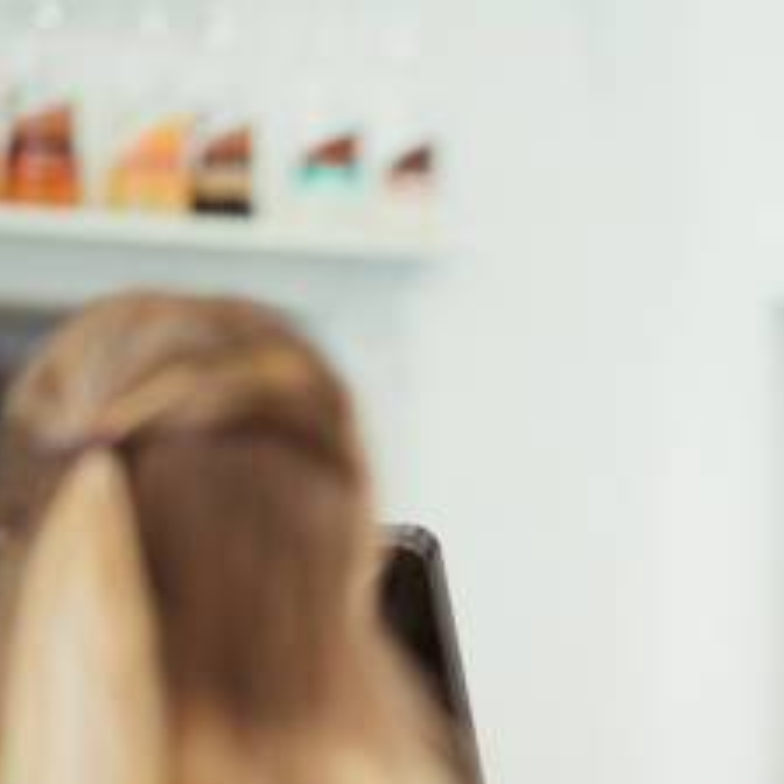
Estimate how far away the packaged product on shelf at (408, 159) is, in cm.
534.8
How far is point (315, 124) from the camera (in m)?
5.258
